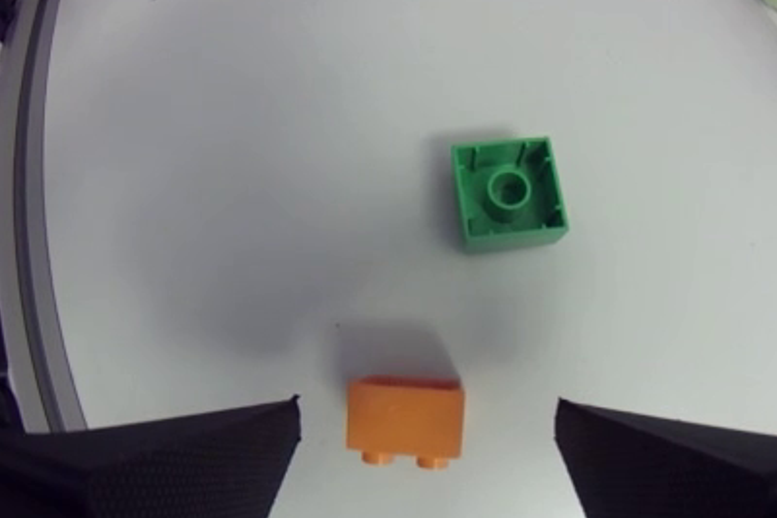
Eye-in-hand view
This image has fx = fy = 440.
- With a gradient filter shading the lower part of the frame, which of the orange brick seen at column 405, row 410 or the green brick seen at column 513, row 214 receives heavier shading?
- the orange brick
- Measuring distance in pixels from the image's bottom edge, which of the green brick seen at column 513, row 214 or the orange brick seen at column 405, row 410 is closer?
- the orange brick
- Does dragging the green brick seen at column 513, row 214 leftward take it away from the middle of the image?
- no
